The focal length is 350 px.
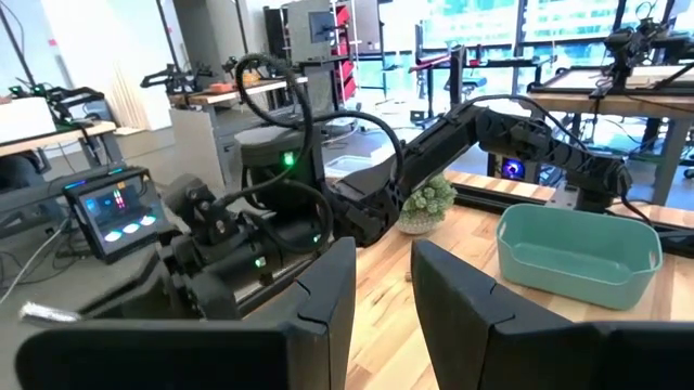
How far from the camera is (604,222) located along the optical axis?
0.556m

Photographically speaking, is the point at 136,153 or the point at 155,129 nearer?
the point at 136,153

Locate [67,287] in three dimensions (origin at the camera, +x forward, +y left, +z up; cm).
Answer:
(215.9, 175.9, -55.5)

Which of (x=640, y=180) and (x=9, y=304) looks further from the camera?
(x=640, y=180)

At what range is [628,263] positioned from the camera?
0.543 metres

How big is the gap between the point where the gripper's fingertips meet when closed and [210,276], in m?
0.184

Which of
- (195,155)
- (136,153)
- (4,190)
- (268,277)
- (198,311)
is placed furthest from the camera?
(136,153)

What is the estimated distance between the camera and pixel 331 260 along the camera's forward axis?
0.089 meters

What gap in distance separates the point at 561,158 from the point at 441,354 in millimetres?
557

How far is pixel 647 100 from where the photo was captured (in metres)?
1.504

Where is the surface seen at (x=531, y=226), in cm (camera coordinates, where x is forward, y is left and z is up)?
(61.8, -32.0, -5.0)

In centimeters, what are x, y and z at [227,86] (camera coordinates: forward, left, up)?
(344.1, 121.5, 110.7)

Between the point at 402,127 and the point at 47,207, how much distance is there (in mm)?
3750

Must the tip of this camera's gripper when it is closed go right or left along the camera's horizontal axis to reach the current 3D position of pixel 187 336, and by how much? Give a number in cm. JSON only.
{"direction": "left", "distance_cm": 2.7}

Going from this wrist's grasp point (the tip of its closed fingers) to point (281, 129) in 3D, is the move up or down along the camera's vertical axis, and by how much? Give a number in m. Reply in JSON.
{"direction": "up", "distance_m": 0.081}

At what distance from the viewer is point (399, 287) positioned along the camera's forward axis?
0.576m

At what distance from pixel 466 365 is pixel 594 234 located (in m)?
0.627

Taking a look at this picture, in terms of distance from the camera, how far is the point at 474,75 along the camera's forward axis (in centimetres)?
470.8

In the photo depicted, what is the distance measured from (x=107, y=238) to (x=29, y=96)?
42.99 inches

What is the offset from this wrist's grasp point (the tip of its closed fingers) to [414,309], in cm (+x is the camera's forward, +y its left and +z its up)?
(41.6, -8.6, -14.7)

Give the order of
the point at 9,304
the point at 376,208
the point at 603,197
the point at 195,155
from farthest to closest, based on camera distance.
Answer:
1. the point at 195,155
2. the point at 9,304
3. the point at 603,197
4. the point at 376,208

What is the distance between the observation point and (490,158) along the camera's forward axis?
2.327 m

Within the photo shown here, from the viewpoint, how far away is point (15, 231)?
245.7cm

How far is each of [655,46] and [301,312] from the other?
2.942 meters

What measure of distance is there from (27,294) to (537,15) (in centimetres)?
531.3

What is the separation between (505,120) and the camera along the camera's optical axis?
42.8 cm

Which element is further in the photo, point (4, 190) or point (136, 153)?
point (136, 153)
